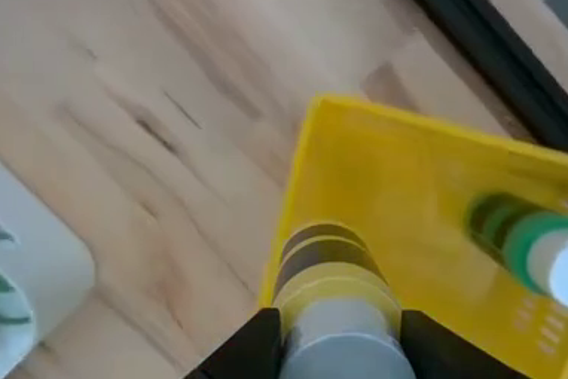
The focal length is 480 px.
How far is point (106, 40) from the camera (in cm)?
26.3
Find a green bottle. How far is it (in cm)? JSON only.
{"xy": [567, 262], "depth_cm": 17.1}
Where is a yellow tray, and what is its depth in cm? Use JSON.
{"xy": [391, 168], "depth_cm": 26.6}
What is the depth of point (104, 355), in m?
0.309
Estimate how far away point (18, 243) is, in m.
0.229
